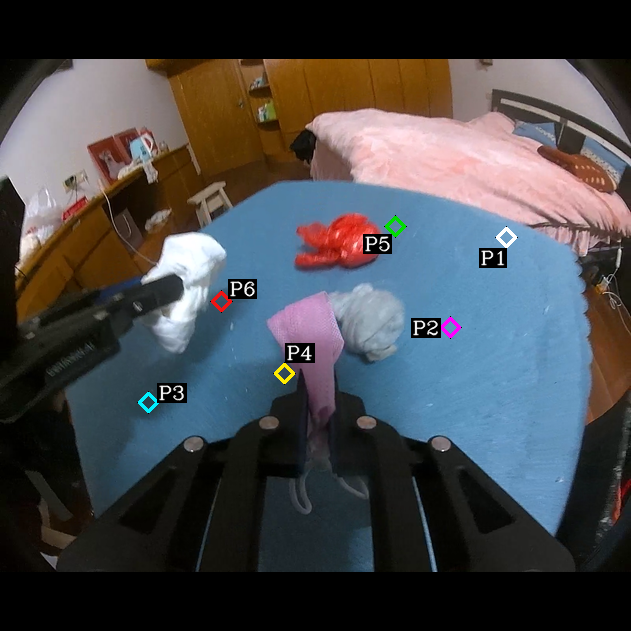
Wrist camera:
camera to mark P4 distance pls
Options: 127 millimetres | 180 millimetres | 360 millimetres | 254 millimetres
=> 180 millimetres
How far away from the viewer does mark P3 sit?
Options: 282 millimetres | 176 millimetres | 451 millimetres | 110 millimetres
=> 176 millimetres
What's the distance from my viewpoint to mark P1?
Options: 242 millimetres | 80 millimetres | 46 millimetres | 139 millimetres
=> 242 millimetres
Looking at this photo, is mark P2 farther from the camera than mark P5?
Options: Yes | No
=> No
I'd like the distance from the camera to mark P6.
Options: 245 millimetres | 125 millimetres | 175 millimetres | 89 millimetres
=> 245 millimetres
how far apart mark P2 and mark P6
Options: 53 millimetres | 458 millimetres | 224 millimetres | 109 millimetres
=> 224 millimetres
